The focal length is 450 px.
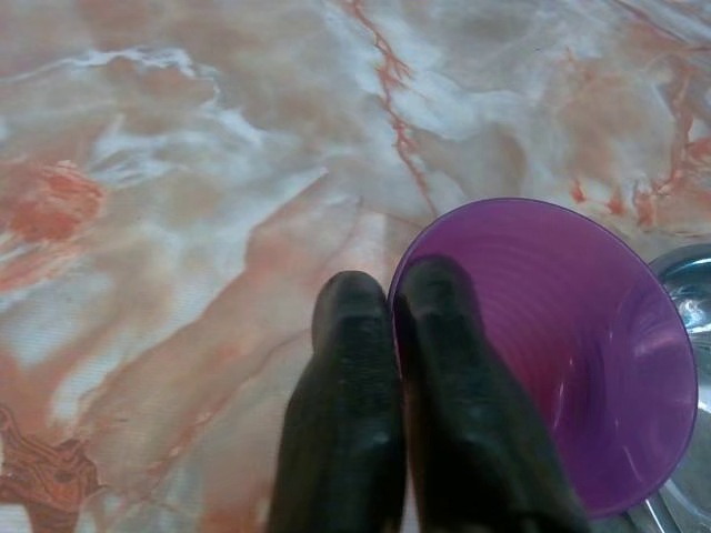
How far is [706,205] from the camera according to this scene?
10.66 inches

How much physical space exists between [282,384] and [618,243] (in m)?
0.126

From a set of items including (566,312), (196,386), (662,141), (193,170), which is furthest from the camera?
(662,141)

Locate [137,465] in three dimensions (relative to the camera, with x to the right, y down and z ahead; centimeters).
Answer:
(-7.6, 7.0, 15.4)

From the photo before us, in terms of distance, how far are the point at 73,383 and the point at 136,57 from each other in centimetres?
18.4

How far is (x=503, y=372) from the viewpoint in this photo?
68 millimetres

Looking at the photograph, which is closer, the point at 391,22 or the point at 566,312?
the point at 566,312

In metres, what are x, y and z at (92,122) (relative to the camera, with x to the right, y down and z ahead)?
(-0.132, -0.071, 0.222)

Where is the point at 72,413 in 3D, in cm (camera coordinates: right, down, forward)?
(-10.1, 5.3, 15.8)

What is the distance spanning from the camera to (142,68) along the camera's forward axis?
0.809 ft

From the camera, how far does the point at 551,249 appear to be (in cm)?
13.2

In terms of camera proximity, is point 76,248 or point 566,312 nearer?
point 566,312

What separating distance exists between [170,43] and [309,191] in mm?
132

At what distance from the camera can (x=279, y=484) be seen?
6.4 cm

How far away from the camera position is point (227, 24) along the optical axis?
0.910 ft

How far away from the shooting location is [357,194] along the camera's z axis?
0.746ft

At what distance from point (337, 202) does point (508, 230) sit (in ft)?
0.356

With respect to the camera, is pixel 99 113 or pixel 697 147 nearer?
pixel 99 113

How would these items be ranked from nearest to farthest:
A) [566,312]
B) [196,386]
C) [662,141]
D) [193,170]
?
[566,312], [196,386], [193,170], [662,141]

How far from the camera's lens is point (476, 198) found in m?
0.241

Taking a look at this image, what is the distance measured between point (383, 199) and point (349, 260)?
42mm

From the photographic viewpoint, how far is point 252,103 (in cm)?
24.7

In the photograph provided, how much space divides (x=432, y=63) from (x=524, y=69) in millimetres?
69
